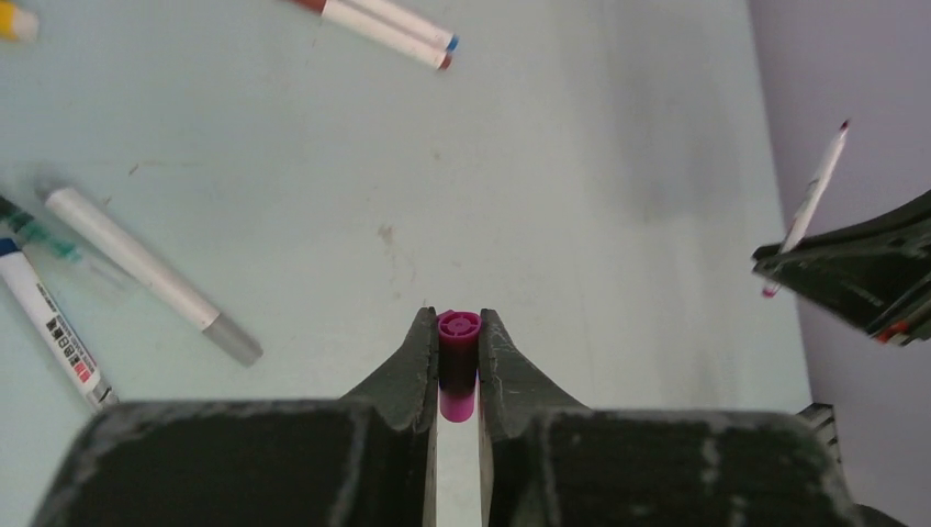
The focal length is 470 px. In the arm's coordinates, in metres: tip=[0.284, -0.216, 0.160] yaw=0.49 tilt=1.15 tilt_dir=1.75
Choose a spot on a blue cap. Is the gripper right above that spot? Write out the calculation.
Blue cap: pixel (8, 246)
Spot straight below the gripper: (314, 331)
Error right in the picture ≈ -0.133 m
Error up in the picture ≈ 0.033 m
Picture right, in the arm's axes = (cos(yaw), sin(yaw)) = (cos(0.49), sin(0.49)) = (0.882, 0.471)
Picture up, in the arm's axes = (-sin(yaw), cos(yaw)) = (-0.471, 0.882)
Move = error right × picture right + error up × picture up = -0.133 × (0.882, 0.471) + 0.033 × (-0.471, 0.882) = (-0.133, -0.034) m
Target = tip + move = (0.284, -0.216) + (-0.133, -0.034) = (0.151, -0.250) m
Length of the move = √((-0.133)² + (-0.034)²) = 0.137 m
Lined up (within 0.02 m)? 0.137 ≥ 0.02, so no
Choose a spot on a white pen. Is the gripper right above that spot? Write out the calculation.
White pen: pixel (63, 198)
Spot straight below the gripper: (314, 331)
Error right in the picture ≈ -0.117 m
Error up in the picture ≈ 0.057 m
Picture right, in the arm's axes = (cos(yaw), sin(yaw)) = (cos(0.49), sin(0.49)) = (0.882, 0.471)
Picture up, in the arm's axes = (-sin(yaw), cos(yaw)) = (-0.471, 0.882)
Move = error right × picture right + error up × picture up = -0.117 × (0.882, 0.471) + 0.057 × (-0.471, 0.882) = (-0.130, -0.005) m
Target = tip + move = (0.284, -0.216) + (-0.130, -0.005) = (0.154, -0.221) m
Length of the move = √((-0.130)² + (-0.005)²) = 0.130 m
Lined up (within 0.02 m)? 0.130 ≥ 0.02, so no
